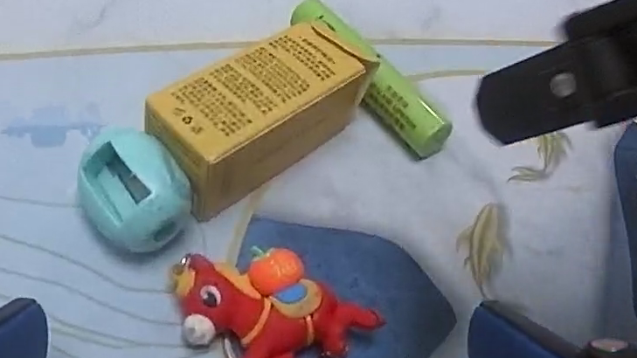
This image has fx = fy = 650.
For this image, determine the depth of the little red toy horse at (302, 316).
Roughly 17.2 cm
How wide is the yellow box at (234, 123), for grasping purposes?
Roughly 4.1 cm
Compute the depth of the yellow box at (234, 123) in camera coordinates.
Roughly 19.3 cm
